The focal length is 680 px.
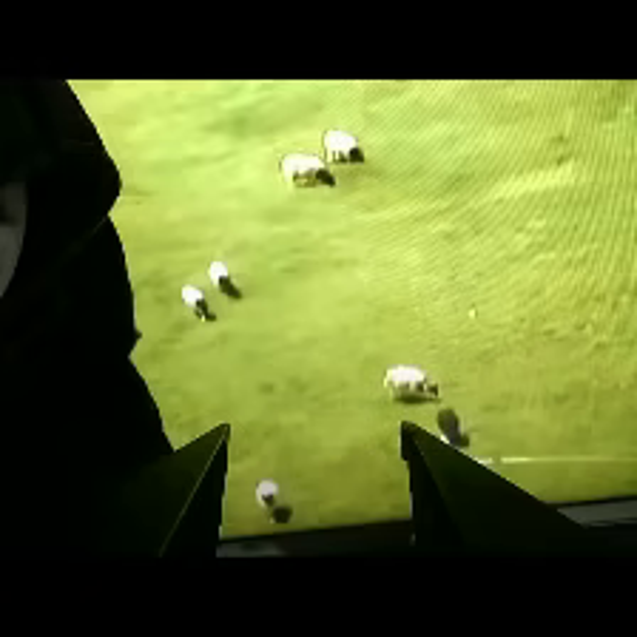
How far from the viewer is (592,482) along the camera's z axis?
0.307 m

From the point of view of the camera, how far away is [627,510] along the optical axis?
0.313m

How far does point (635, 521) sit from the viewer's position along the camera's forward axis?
0.314 m
